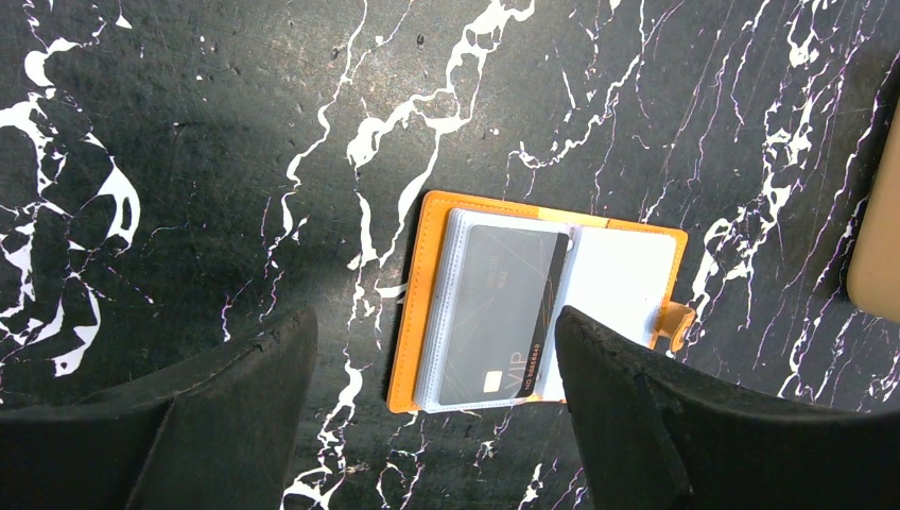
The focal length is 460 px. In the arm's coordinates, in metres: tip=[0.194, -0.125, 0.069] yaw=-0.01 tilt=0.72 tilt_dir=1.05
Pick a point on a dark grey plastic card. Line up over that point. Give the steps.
Dark grey plastic card: pixel (514, 257)
Spot straight below the gripper: (385, 268)
Error right in the image ≈ 0.056 m
Error up in the image ≈ 0.003 m
Image right, in the arm's axes = (cos(yaw), sin(yaw)) = (cos(-0.01), sin(-0.01)) = (1.000, -0.010)
Image up, in the arm's axes = (-sin(yaw), cos(yaw)) = (0.010, 1.000)
Move = error right × image right + error up × image up = 0.056 × (1.000, -0.010) + 0.003 × (0.010, 1.000) = (0.056, 0.002) m
New position = tip + move = (0.194, -0.125) + (0.056, 0.002) = (0.250, -0.123) m
Distance to move = √(0.056² + 0.002²) = 0.056 m
Lined up before moving (within 0.02 m)? 0.056 ≥ 0.02, so no
